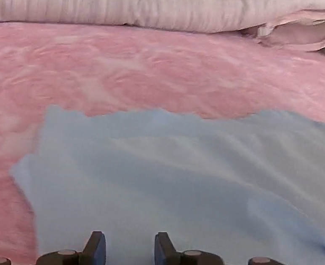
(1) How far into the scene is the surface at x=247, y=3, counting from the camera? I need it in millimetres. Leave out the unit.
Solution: 819
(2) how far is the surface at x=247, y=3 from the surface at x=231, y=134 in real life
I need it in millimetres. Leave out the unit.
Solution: 631
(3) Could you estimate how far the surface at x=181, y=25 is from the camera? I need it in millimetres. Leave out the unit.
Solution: 765
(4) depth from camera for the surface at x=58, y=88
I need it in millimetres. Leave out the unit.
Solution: 378
